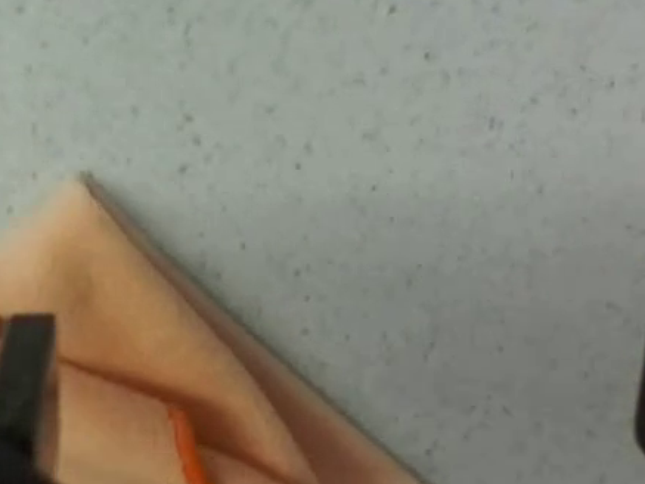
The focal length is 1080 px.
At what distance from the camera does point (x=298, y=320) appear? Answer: 37.1cm
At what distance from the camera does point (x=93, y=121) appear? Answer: 33.6cm
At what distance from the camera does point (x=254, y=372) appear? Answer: 36.2cm
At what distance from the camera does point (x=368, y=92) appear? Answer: 34.7cm
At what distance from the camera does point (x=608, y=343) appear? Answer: 38.9cm
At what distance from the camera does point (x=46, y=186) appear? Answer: 34.0cm
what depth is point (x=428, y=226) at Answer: 36.5cm
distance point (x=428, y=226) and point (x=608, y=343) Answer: 7.6cm
